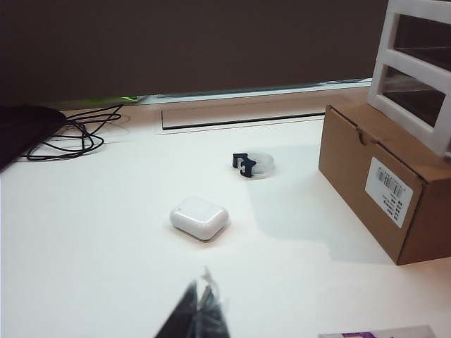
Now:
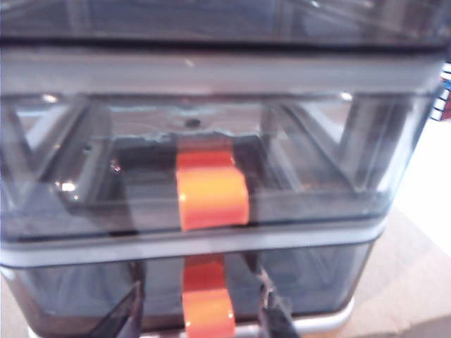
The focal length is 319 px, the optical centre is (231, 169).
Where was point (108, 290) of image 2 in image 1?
out of view
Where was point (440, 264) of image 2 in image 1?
out of view
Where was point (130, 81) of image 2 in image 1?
out of view
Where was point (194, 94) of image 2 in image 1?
out of view
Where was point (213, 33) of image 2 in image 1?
out of view
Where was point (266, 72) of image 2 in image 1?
out of view
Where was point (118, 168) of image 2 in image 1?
out of view
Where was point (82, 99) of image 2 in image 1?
out of view
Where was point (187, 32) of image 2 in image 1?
out of view
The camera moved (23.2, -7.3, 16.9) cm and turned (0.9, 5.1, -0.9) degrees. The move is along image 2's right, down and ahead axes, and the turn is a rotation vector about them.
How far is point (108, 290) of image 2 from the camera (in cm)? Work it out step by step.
In image 1: out of view, so can't triangulate
Depth by eye ≈ 11.1 cm
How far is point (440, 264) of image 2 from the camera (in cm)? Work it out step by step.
In image 1: out of view, so can't triangulate
Depth by eye ≈ 16.9 cm
